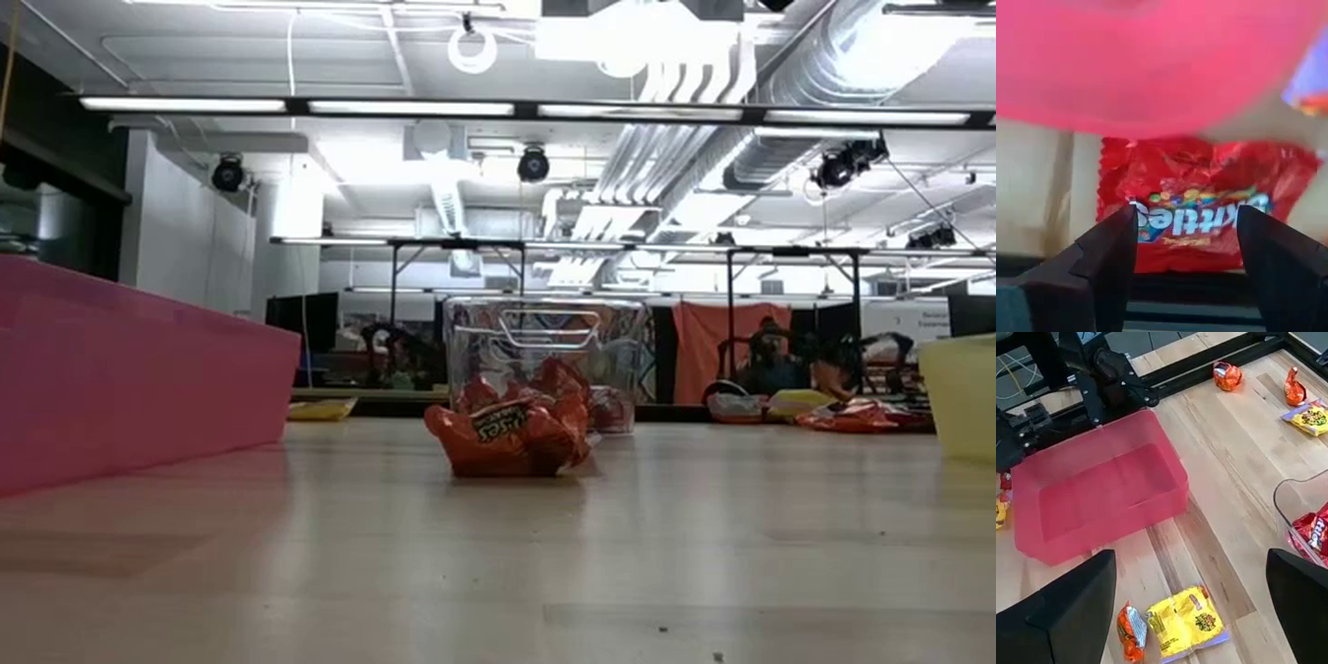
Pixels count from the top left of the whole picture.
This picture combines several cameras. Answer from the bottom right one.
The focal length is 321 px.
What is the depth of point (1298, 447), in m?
0.51
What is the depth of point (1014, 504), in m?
0.47
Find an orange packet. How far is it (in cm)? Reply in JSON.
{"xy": [1131, 633], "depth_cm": 37.5}
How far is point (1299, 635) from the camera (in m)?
0.09
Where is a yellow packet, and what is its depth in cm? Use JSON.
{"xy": [1188, 620], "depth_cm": 38.2}
